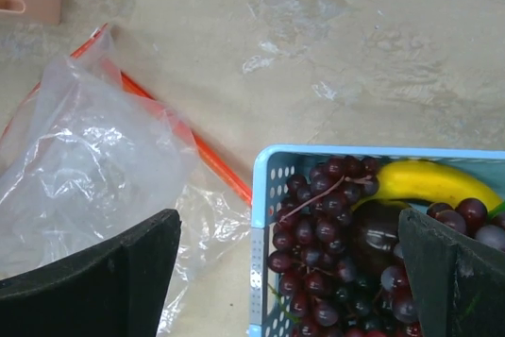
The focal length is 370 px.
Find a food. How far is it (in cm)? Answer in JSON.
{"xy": [405, 179], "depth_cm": 30.0}
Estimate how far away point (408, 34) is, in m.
0.325
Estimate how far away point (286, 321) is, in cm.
34.3
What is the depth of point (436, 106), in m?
0.323
